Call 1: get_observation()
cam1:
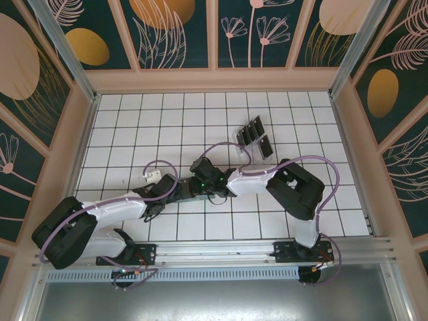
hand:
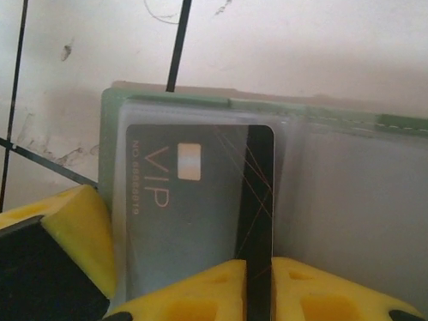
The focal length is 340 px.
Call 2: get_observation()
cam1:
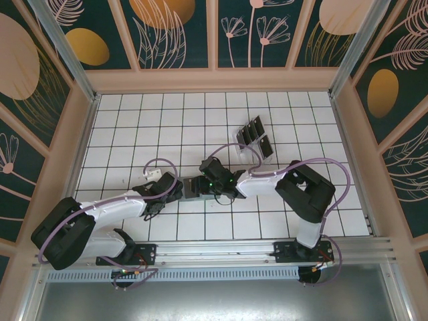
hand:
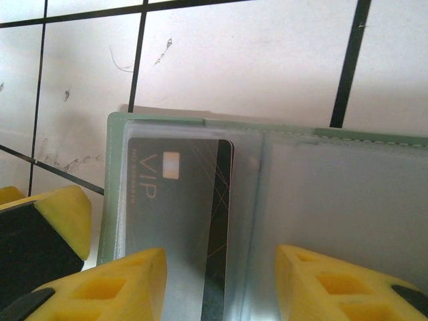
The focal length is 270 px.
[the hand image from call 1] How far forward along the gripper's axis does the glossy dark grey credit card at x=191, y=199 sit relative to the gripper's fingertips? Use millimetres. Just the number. 17
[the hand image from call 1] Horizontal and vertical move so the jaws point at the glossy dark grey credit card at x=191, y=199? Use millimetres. left by 20, then up by 14
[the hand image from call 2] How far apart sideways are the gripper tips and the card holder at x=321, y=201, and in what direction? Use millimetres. right by 34
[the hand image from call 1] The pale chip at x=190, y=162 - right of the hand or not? no
